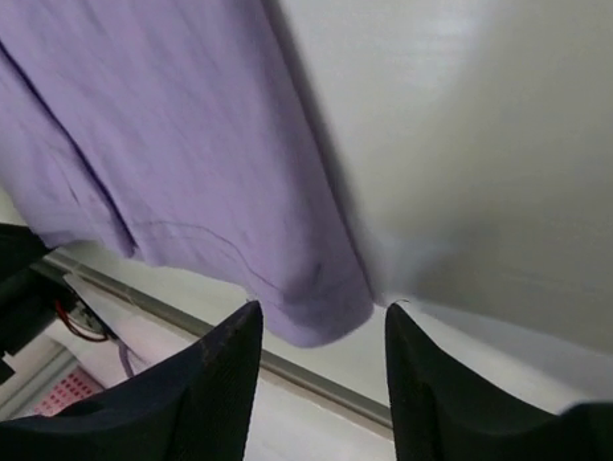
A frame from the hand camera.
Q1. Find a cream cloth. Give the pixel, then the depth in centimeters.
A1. no cream cloth visible

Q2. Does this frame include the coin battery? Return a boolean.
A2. false

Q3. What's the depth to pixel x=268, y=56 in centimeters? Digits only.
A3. 11.9

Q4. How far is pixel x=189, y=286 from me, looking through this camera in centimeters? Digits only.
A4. 27.0

